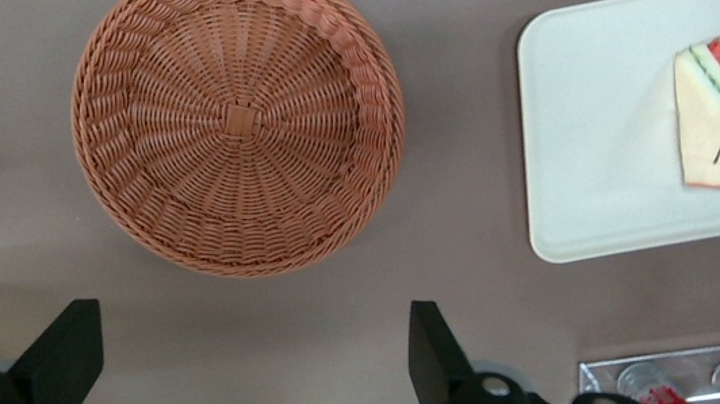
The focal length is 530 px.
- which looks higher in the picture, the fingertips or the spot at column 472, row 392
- the fingertips
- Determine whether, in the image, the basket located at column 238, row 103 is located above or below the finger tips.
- above
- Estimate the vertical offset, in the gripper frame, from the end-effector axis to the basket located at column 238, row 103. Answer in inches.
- up 1.2 inches
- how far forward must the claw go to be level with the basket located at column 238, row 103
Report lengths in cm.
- approximately 34.5 centimetres
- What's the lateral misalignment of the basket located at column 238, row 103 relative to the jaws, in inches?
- left 1.7 inches
